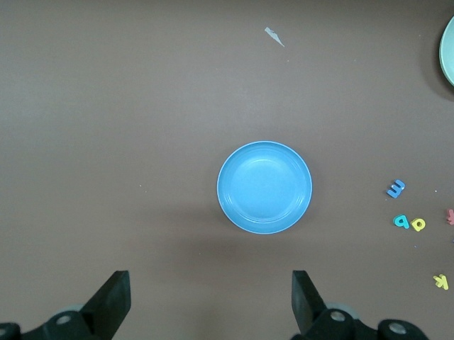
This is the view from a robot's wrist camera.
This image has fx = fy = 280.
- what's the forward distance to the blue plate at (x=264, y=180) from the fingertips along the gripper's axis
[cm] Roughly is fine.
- 43 cm.
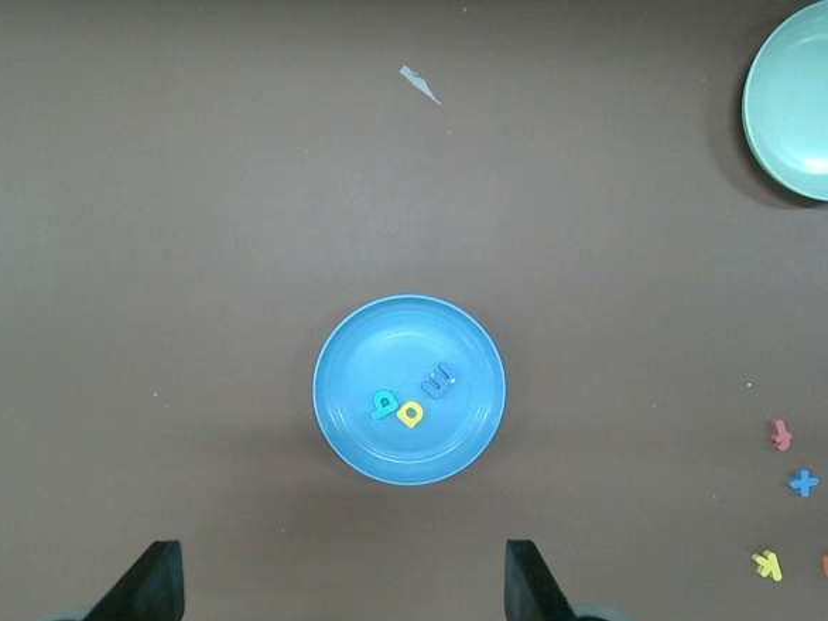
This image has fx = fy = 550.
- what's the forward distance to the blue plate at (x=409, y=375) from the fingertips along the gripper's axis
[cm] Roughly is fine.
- 42 cm.
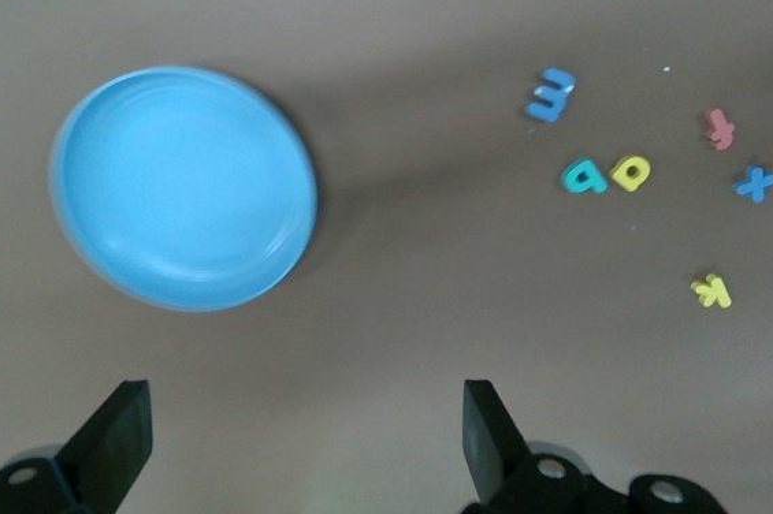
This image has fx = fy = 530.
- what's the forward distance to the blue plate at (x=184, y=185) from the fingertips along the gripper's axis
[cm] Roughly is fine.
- 26 cm.
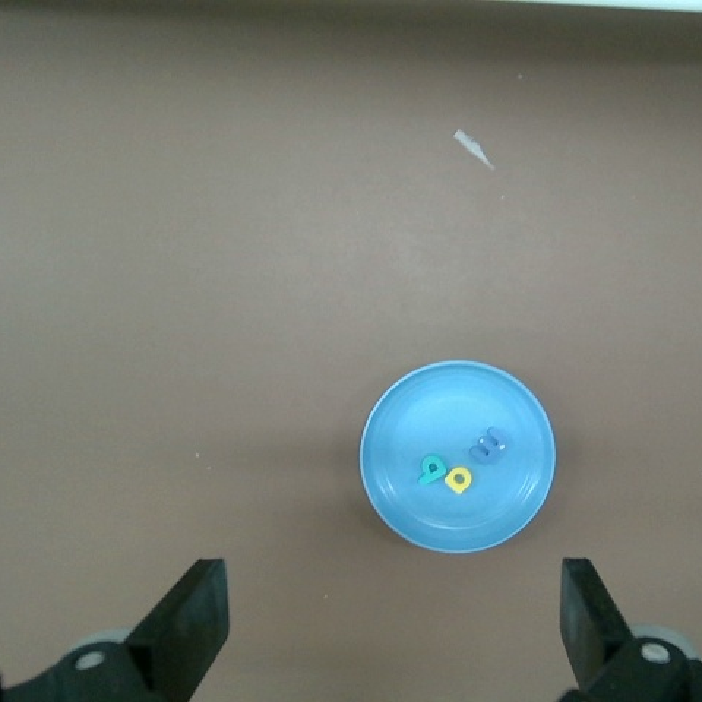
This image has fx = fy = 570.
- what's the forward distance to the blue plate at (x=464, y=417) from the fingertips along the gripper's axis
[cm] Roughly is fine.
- 42 cm.
